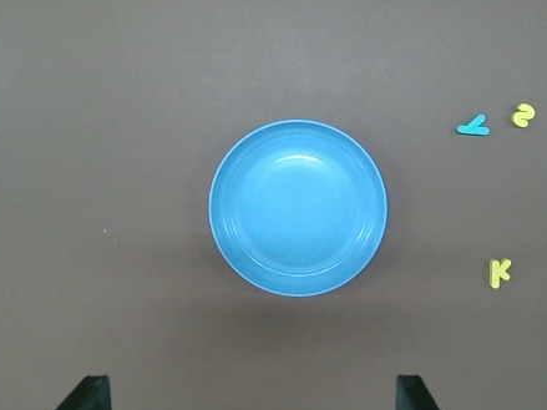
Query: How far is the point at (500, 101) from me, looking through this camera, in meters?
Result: Looks like 0.529m.
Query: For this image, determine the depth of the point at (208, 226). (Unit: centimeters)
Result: It's roughly 56.9cm from the lens.
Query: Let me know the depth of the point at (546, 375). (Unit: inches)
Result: 22.1in, roughly.
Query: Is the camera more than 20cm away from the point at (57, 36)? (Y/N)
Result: Y
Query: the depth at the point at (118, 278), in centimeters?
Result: It's 58.3cm away.
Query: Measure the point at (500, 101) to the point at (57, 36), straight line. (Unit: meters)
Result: About 0.505m apart.
